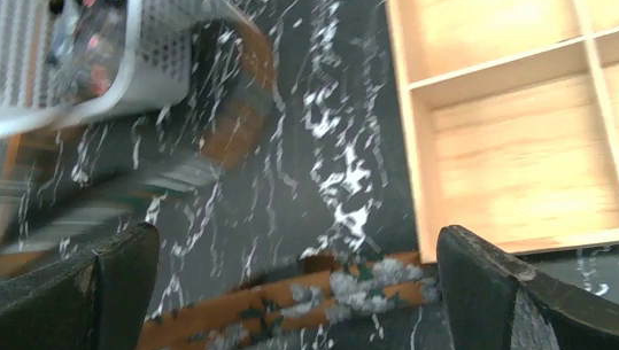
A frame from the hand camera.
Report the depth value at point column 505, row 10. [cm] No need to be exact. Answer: 35cm
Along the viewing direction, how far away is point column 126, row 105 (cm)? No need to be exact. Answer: 47cm
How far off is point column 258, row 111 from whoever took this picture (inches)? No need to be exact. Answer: 18in
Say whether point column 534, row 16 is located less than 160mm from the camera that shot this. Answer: No
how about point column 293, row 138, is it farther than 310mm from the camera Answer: Yes
